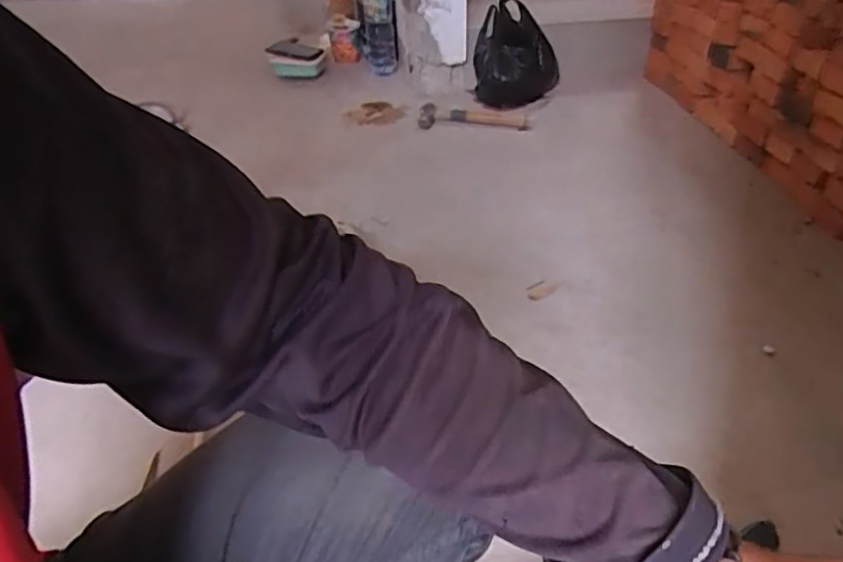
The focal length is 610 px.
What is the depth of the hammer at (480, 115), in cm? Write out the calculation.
Edges: (418, 116), (529, 117)
True size across the view ≈ 29.4 cm
Size in the image = √((529 − 418)² + (117 − 116)²) = 111 px
Depth = focal length × true size / size in the image = 610 × 29.4 / 111 = 161.6 cm
